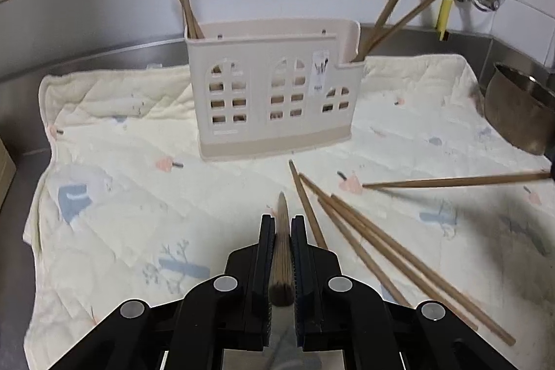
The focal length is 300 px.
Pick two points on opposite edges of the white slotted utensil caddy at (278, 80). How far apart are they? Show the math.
Real size ~ 15.4 cm
Edge pixels: (270, 19), (287, 150)
Size in pixels = sqrt((287 - 270)**2 + (150 - 19)**2) = 132 px
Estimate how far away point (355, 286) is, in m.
0.077
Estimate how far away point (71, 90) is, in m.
0.300
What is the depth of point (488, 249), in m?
0.247
